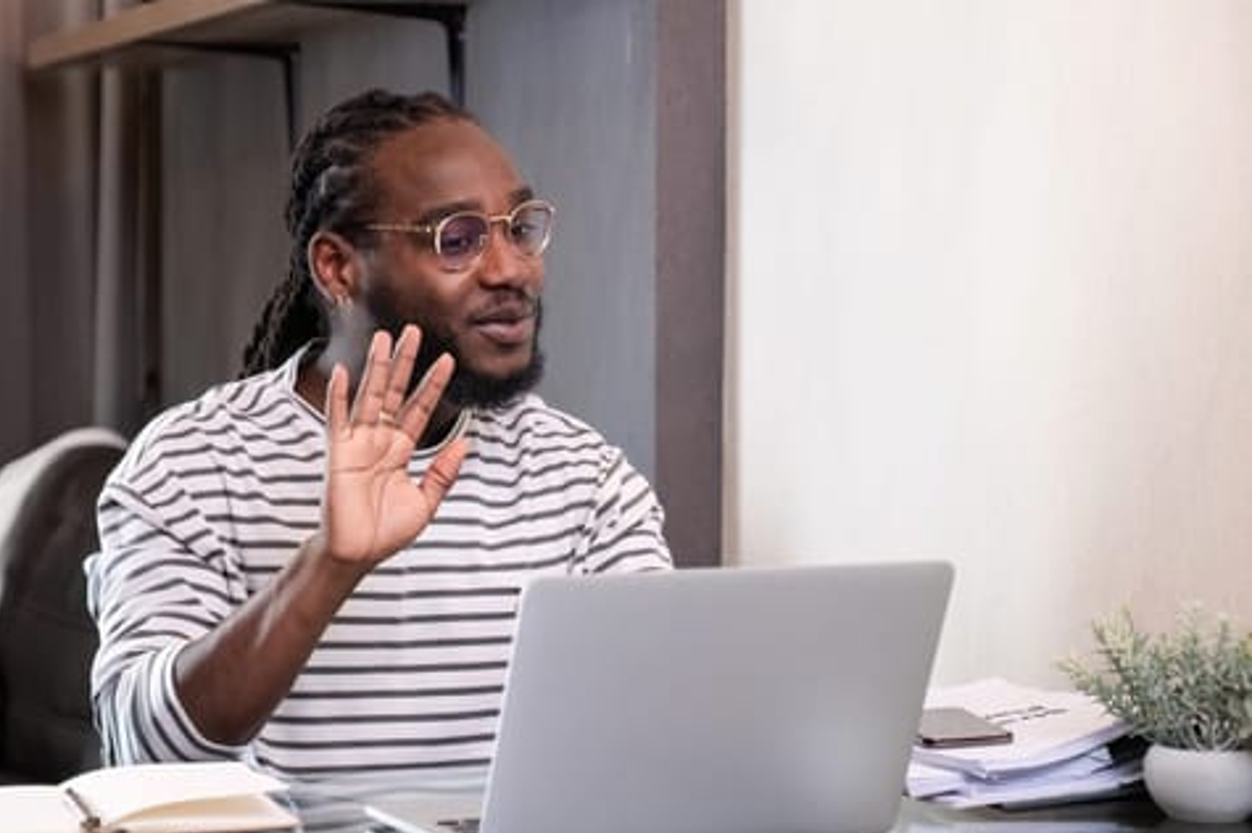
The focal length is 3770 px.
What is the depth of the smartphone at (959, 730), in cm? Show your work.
Edge pixels: (917, 732), (1012, 732)
Actual size across the view ≈ 7.6 cm
Size in pixels = 1012 - 917 = 95 px
Depth = focal length * actual size / size in pixels = 3770 * 7.6 / 95 = 301.6 cm
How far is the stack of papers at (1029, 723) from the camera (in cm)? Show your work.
Edge pixels: (926, 696), (1126, 732)
Actual size across the view ≈ 16.1 cm
Size in pixels = sqrt((1126 - 926)^2 + (732 - 696)^2) = 203 px
Depth = focal length * actual size / size in pixels = 3770 * 16.1 / 203 = 299.0 cm
